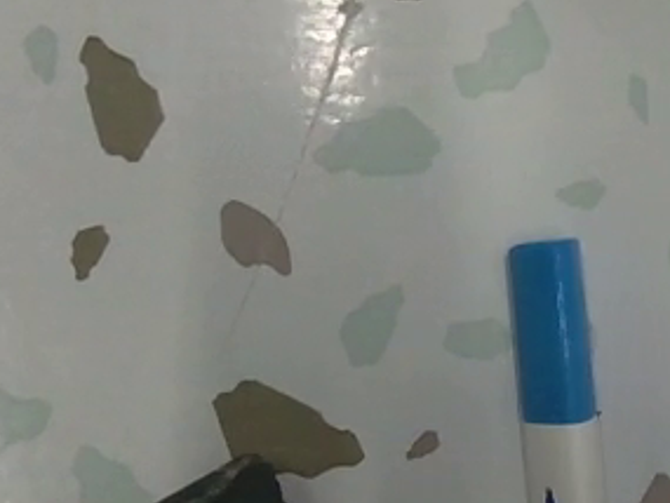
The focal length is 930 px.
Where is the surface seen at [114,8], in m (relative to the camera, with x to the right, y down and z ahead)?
(-0.033, -0.037, 0.158)

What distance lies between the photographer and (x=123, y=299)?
156 millimetres

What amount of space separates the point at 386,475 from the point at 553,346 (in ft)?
0.118

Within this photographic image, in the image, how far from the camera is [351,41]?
15.8cm

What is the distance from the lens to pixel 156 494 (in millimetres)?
155

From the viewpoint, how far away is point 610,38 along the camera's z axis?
159mm

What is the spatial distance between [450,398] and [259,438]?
0.106 ft

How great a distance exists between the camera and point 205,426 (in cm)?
15.5

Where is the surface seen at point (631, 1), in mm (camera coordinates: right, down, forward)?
(51, -44, 159)

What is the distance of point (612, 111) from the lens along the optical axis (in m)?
0.159

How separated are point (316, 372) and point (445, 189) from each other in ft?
0.123

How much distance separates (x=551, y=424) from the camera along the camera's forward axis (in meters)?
0.150

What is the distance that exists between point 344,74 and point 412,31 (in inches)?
0.53

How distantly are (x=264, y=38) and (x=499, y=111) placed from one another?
40 millimetres

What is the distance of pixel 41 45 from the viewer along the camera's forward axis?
0.515 feet

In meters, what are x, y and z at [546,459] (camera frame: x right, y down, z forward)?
(0.036, 0.035, 0.152)

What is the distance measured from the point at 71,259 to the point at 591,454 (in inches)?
3.55

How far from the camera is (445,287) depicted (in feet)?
0.514
